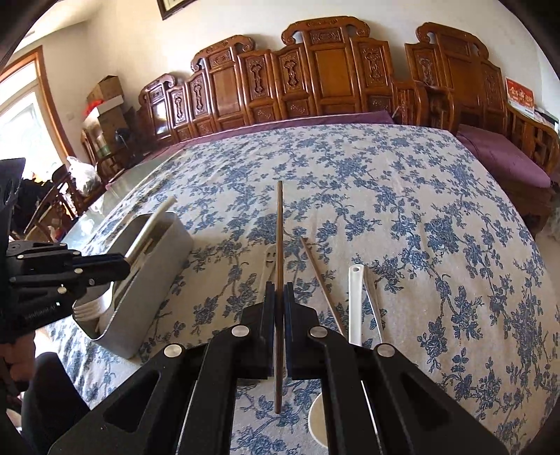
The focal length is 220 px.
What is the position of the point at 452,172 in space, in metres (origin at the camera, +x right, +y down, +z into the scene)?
(0.326, -0.119, 0.294)

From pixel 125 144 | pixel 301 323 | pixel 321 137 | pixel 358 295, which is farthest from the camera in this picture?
pixel 125 144

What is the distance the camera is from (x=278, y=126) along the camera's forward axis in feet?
3.485

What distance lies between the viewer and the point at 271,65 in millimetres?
1009

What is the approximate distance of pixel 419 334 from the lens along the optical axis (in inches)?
5.69

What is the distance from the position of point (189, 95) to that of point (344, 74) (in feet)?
3.639

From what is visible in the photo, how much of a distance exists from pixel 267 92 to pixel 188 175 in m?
0.945

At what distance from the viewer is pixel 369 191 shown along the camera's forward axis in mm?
301

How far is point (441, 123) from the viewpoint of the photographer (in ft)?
1.857

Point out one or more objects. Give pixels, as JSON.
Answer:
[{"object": "brown chopstick", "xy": [279, 228]}]

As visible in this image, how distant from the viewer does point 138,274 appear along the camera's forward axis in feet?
0.661

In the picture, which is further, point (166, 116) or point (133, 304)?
point (166, 116)

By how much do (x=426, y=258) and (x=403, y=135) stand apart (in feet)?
1.338

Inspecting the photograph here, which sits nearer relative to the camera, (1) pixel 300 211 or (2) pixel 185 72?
(1) pixel 300 211

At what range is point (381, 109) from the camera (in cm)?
94.8

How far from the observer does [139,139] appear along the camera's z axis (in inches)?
62.47

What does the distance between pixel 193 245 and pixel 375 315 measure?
0.254 m

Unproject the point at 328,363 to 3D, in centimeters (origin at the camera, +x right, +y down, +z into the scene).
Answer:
(1.7, 4.3, 6.2)
